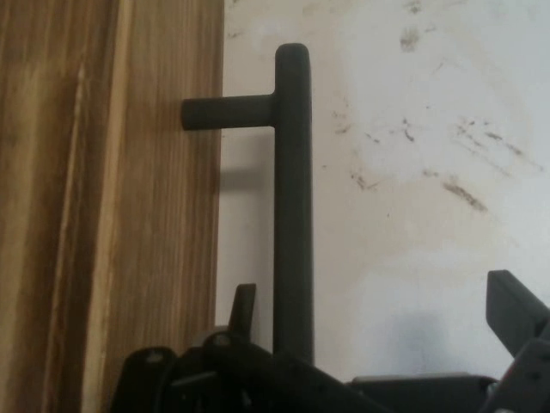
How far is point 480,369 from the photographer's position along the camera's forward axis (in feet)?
0.783

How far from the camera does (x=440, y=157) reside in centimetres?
26.6

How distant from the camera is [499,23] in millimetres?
276

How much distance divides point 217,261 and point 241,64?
113 mm

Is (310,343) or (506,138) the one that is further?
(506,138)

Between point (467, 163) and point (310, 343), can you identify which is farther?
point (467, 163)

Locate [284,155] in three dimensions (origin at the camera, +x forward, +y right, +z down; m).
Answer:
(0.224, 0.004, -0.022)

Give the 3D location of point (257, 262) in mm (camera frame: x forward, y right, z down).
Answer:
(268, -9, 30)

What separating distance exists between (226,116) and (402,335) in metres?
0.131

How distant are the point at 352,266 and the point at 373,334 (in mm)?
34

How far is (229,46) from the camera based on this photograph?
0.302 metres

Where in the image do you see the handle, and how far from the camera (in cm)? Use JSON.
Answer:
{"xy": [293, 197], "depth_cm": 21.9}

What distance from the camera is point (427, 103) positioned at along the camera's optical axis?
0.898 ft

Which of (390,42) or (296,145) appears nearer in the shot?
(296,145)

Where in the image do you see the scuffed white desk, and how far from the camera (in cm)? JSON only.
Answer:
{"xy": [404, 129], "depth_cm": 27.3}

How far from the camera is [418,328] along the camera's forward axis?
0.811ft

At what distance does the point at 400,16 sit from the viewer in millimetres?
287

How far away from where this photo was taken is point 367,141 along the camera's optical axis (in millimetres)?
275

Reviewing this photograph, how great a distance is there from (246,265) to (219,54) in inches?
4.70
